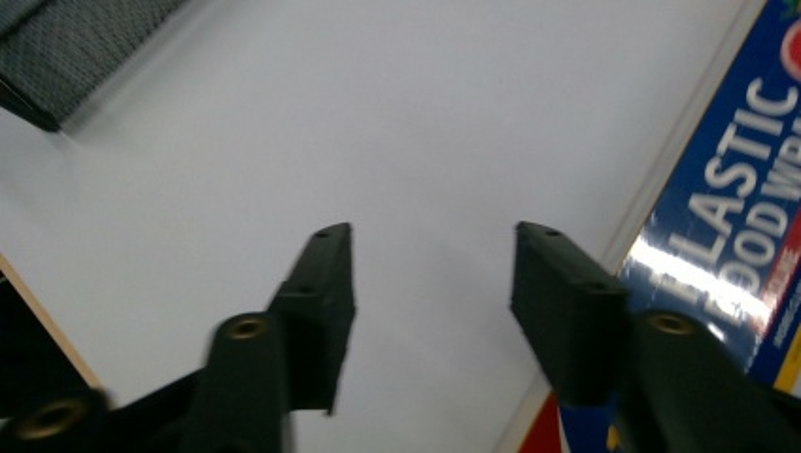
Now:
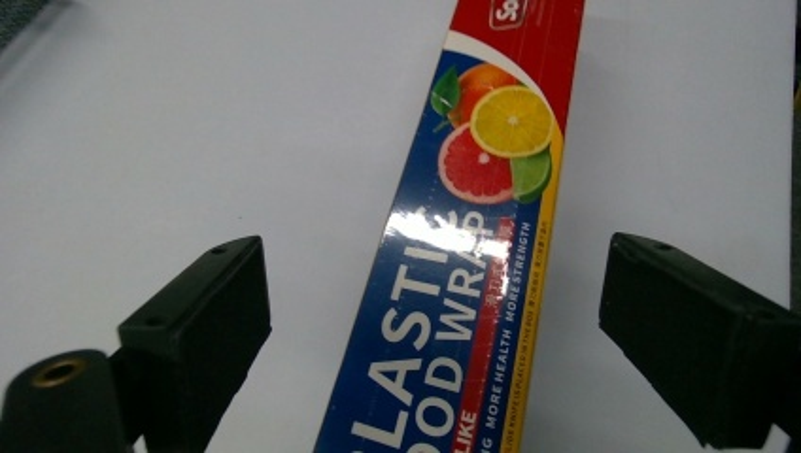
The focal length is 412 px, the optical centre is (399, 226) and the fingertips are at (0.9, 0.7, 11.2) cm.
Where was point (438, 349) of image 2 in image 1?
[763, 198]
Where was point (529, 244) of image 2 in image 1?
out of view
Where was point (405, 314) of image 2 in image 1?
[731, 163]
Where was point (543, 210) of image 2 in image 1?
out of view
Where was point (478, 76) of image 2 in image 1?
out of view
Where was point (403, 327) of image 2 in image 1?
[727, 175]
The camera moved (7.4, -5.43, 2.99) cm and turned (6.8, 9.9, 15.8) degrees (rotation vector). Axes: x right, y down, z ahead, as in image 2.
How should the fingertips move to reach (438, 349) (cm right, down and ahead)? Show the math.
Same point in image 1: (763, 198)
Lens distortion: small
Corrected for the turn = (763, 198) rotated by (-6.8, -9.9, -15.8) degrees = (638, 170)
Parallax in x = 638 - 438 = 200 px
Pixels from centre = 638 - 399 = 239 px
Depth = (focal length * move right - pixels from centre * move ahead) / parallax = (412 * 7.4 - 239 * 2.99) / 200 = (3048.8 - 714.61) / 200 = 2334.19 / 200 = 11.7 cm
Right of the camera = (x - centre x) * depth / focal length = (438 - 399) * 11.7 / 412 = 1.1 cm
Down from the camera = (y - centre y) * depth / focal length = (349 - 226) * 11.7 / 412 = 3.5 cm
Offset = (right, down, depth) - fingertips = (1.1, 3.5, 11.7) - (0.9, 0.7, 11.2) = (0.2, 2.8, 0.5) cm
Would the fingertips close on that exact spot? no
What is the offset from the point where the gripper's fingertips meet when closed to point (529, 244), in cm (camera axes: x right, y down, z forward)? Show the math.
Same point in image 1: out of view, so can't triangulate
Depth by eye: about 12.6 cm
Right of the camera = (x - centre x) * depth / focal length = (529 - 399) * 12.6 / 412 = 4.0 cm
Down from the camera = (y - centre y) * depth / focal length = (244 - 226) * 12.6 / 412 = 0.6 cm
Offset = (right, down, depth) - fingertips = (4.0, 0.6, 12.6) - (0.9, 0.7, 11.2) = (3.1, -0.1, 1.4) cm
Would the fingertips close on that exact spot? maybe
